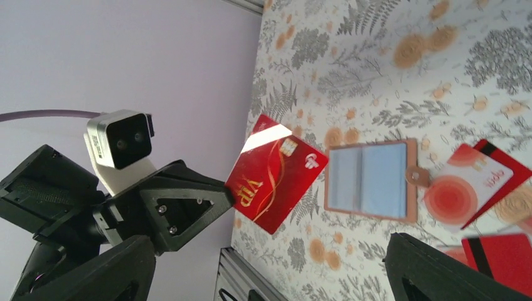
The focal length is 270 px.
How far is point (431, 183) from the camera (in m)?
0.315
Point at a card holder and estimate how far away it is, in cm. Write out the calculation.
Pixel: (368, 189)
Edge pixels: (370, 145), (370, 216)
Span in the image = 216 - 145 = 71 px
Actual span ≈ 9.9 cm
Depth = focal length × actual span / span in the image = 270 × 9.9 / 71 = 37.6 cm
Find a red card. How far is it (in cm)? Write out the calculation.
Pixel: (280, 165)
Edge pixels: (240, 153), (301, 197)
Span in the image = √((301 - 240)² + (197 - 153)²) = 75 px
Actual span ≈ 5.3 cm
Depth = focal length × actual span / span in the image = 270 × 5.3 / 75 = 19.1 cm
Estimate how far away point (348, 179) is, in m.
0.407
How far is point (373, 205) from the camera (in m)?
0.365
